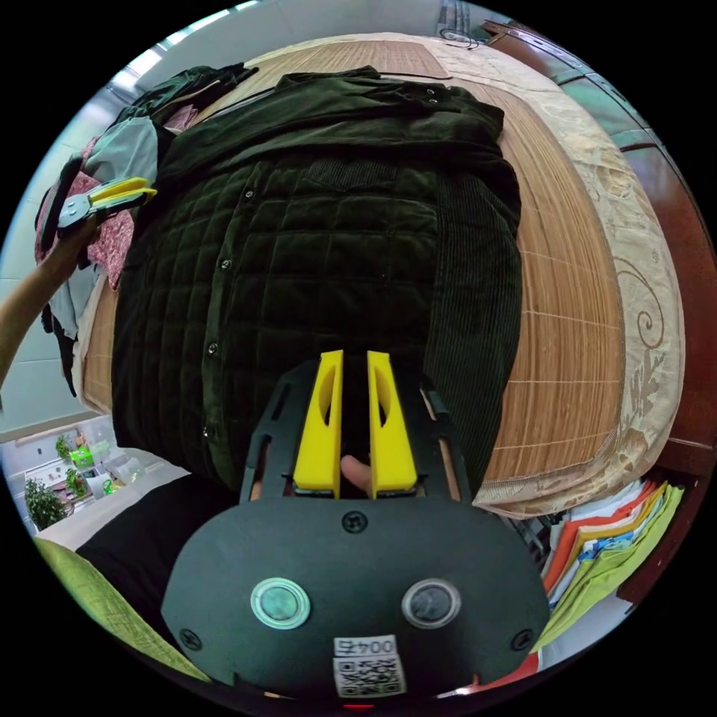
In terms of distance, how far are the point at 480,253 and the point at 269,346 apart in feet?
0.696

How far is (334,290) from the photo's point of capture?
0.176 m

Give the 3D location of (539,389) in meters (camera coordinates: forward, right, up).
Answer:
(0.168, 0.188, -0.029)

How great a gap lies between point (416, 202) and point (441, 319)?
120 millimetres

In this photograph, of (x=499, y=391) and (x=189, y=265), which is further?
(x=189, y=265)

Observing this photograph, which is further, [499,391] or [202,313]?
[202,313]

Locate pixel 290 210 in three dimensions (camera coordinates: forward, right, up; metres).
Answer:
(0.178, -0.074, 0.159)

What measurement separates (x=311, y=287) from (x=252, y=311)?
6.5 centimetres

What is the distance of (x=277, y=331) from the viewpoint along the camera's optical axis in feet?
0.606

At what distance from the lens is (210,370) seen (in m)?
0.189

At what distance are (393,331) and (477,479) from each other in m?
0.161

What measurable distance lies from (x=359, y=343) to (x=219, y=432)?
0.599ft

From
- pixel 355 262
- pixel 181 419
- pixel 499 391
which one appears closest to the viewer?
pixel 499 391

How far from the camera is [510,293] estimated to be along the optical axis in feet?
0.474

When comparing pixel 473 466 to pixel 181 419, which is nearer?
pixel 473 466

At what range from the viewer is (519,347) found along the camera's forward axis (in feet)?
0.564

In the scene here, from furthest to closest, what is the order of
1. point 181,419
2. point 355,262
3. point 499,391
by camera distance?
point 181,419 → point 355,262 → point 499,391

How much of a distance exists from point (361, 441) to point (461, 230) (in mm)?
218

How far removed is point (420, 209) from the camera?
0.536 feet

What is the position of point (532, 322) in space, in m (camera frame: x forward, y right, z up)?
(0.169, 0.179, 0.041)

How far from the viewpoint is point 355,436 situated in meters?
0.184

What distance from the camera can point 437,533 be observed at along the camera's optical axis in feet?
0.134

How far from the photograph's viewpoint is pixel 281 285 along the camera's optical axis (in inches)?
7.16
